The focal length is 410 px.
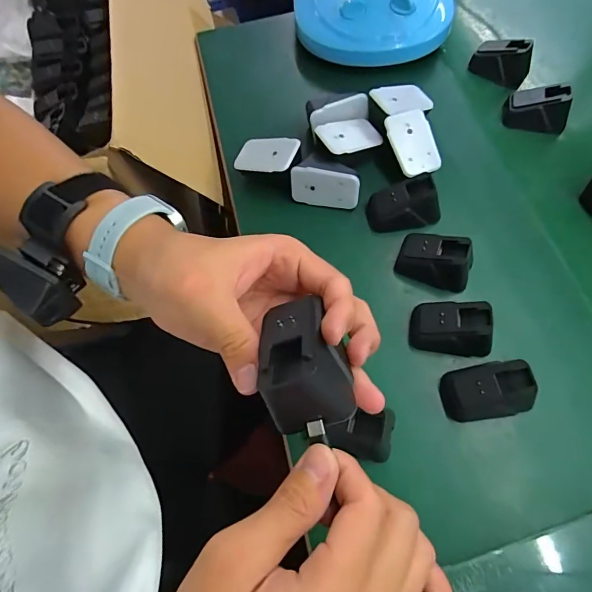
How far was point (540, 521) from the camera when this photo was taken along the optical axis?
0.299 metres

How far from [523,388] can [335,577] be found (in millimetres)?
221

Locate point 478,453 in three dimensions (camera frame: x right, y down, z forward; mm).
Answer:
(150, 129, 326)

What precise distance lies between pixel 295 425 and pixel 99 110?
45.4 centimetres

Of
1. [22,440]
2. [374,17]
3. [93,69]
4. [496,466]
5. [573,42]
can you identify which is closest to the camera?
[22,440]

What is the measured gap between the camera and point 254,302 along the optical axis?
256 millimetres

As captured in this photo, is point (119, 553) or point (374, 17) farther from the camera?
point (374, 17)

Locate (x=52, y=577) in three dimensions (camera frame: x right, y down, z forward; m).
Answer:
(-0.153, 0.179, 0.271)

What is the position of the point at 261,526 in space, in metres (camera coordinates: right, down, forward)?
(-0.014, 0.097, 0.174)

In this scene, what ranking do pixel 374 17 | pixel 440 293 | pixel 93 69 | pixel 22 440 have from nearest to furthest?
pixel 22 440 < pixel 440 293 < pixel 374 17 < pixel 93 69

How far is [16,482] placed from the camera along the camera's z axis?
26.0 cm

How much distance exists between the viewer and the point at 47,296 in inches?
10.62

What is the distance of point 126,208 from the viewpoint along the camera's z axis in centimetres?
27.4

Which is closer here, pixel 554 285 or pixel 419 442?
pixel 419 442

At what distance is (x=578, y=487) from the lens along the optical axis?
307 mm

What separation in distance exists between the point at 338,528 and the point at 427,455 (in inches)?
7.44

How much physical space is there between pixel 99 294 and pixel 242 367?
31.8 centimetres

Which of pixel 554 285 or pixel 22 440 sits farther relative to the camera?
pixel 554 285

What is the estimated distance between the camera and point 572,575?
0.283 meters

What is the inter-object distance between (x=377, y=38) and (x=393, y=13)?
0.037 metres

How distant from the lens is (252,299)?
10.06 inches

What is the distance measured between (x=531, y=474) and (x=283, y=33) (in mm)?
583

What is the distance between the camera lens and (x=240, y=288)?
0.228 meters
